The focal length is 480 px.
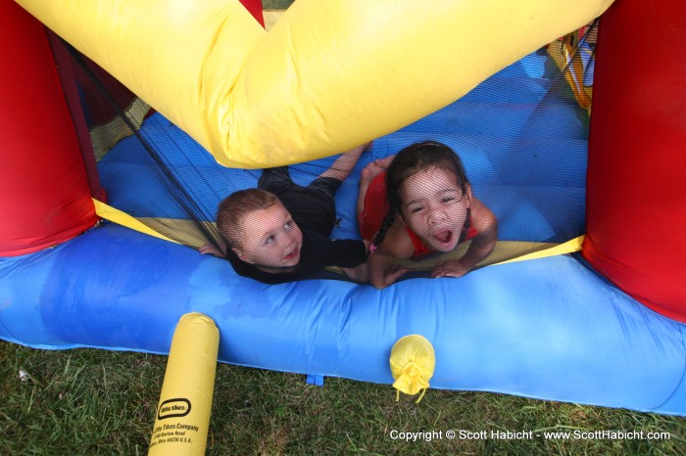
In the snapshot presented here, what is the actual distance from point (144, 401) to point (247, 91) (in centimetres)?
105

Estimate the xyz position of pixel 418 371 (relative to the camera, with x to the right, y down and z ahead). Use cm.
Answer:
(19, 35, 117)

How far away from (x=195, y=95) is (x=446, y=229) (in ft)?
2.38

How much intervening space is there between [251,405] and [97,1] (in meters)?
1.11

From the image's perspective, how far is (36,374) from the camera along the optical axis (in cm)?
153

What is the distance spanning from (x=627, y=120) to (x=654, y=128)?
2.5 inches

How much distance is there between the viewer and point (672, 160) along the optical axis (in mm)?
1062

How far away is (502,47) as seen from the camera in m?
0.85

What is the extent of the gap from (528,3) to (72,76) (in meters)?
1.26

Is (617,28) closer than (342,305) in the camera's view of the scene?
Yes

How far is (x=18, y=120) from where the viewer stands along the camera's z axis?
129 centimetres

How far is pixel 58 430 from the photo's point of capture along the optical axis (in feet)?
4.58

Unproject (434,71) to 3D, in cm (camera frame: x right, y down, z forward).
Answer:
(16, -28, 85)

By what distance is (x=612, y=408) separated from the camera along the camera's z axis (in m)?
1.35

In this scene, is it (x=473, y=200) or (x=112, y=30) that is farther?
(x=473, y=200)

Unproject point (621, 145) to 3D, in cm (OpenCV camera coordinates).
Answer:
(67, -20, 115)

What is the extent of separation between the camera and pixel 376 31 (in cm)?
81

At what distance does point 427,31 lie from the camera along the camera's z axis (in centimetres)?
81

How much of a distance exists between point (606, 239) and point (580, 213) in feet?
0.44

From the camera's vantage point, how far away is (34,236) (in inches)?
57.6

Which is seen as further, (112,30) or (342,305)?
(342,305)
